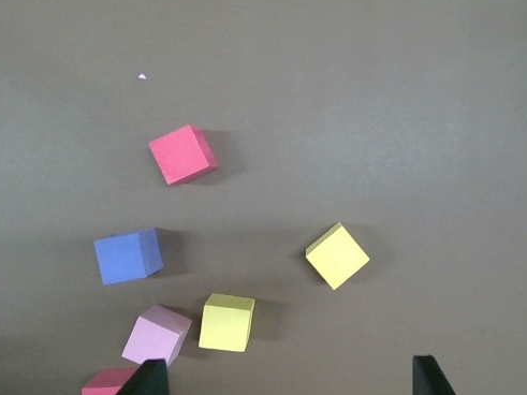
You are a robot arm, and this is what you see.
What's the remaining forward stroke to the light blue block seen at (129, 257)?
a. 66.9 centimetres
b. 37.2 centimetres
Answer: b. 37.2 centimetres
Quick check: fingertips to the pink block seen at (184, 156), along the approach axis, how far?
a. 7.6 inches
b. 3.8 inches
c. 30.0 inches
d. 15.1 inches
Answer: d. 15.1 inches
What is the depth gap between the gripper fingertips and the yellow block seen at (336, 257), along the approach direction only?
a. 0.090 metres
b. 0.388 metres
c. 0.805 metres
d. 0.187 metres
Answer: b. 0.388 metres
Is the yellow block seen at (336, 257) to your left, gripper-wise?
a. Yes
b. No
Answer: b. No
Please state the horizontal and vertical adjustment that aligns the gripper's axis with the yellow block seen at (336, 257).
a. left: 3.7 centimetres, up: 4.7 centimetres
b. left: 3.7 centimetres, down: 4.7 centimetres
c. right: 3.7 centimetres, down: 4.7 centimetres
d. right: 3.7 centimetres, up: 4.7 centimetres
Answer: c. right: 3.7 centimetres, down: 4.7 centimetres
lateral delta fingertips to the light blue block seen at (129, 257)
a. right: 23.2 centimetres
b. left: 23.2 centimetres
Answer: b. left: 23.2 centimetres
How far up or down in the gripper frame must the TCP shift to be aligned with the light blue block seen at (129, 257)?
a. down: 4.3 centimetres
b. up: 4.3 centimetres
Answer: a. down: 4.3 centimetres
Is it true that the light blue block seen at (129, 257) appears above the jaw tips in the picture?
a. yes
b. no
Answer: a. yes
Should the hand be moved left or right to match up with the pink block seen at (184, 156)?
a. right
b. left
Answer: b. left
